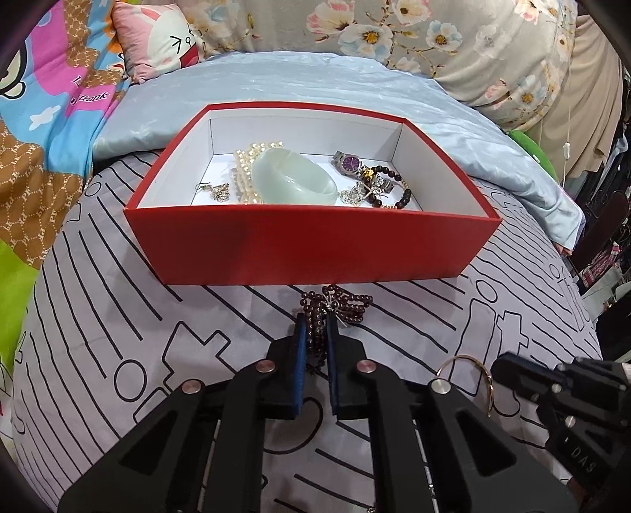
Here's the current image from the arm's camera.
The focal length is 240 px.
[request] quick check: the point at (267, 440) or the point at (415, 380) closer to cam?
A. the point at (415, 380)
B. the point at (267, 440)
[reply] B. the point at (267, 440)
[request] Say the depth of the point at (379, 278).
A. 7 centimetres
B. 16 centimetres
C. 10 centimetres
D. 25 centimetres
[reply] B. 16 centimetres
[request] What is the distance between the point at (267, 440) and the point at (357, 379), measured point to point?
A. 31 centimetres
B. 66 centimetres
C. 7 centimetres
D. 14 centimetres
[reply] C. 7 centimetres
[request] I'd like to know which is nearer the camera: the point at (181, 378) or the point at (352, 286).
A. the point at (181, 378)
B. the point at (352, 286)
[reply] A. the point at (181, 378)
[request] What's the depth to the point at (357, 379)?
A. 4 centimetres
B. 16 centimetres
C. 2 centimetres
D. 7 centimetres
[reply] D. 7 centimetres
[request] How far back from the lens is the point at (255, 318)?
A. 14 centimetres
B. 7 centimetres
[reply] A. 14 centimetres
